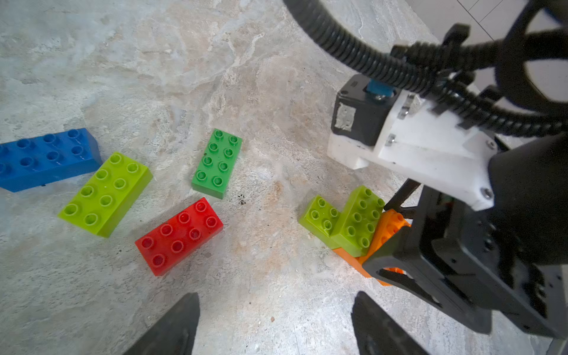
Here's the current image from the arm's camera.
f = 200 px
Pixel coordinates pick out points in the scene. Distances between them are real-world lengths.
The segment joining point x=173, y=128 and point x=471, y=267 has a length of 10 in.
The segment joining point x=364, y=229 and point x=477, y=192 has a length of 4 in.
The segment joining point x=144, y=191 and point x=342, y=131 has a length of 7 in.
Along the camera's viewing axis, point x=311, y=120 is 11 in out.
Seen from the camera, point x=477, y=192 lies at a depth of 4 in.
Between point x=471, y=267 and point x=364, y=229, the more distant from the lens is point x=364, y=229.
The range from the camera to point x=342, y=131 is 5 in.
